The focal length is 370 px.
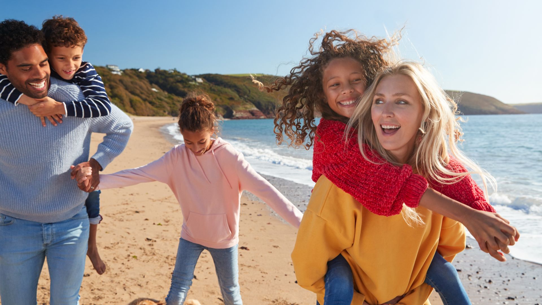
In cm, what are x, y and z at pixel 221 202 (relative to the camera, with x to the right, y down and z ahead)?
(-40, 41, 296)

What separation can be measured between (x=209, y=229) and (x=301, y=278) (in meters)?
1.19

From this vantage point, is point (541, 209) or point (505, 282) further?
point (541, 209)

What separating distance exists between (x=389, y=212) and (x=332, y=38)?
49.8 inches

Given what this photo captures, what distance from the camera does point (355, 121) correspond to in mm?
2061

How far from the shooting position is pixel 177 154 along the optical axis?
306 cm

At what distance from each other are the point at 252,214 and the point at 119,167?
19.0ft

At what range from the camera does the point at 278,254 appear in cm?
530

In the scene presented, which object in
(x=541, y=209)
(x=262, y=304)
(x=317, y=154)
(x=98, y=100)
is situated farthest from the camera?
(x=541, y=209)

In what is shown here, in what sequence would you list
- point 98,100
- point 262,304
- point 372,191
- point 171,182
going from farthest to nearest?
point 262,304 → point 171,182 → point 98,100 → point 372,191

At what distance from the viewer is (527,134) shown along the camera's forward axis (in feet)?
102

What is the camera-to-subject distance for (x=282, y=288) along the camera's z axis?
433cm

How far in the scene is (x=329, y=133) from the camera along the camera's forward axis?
81.2 inches

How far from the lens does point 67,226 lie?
8.10 feet

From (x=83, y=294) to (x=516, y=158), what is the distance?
63.6 feet

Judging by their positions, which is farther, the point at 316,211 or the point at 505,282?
the point at 505,282

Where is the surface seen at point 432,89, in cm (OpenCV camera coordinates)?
(79, -31, 181)

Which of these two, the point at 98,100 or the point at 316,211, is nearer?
the point at 316,211

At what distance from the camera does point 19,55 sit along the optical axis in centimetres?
222

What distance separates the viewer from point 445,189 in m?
1.79

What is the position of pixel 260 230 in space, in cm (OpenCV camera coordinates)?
(-19, 134, 634)

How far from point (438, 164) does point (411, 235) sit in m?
0.39

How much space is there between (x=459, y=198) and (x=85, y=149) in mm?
2468
